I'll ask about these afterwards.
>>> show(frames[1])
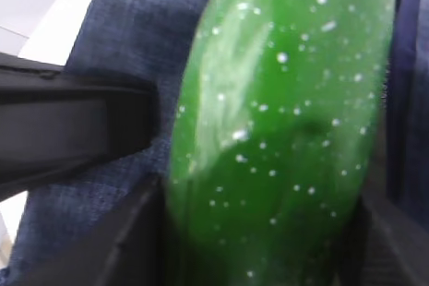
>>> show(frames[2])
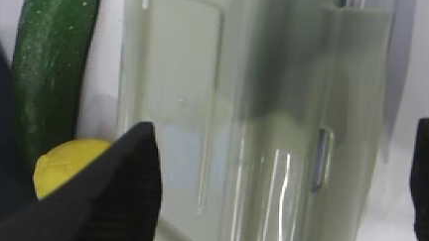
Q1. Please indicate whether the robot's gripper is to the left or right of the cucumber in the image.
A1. right

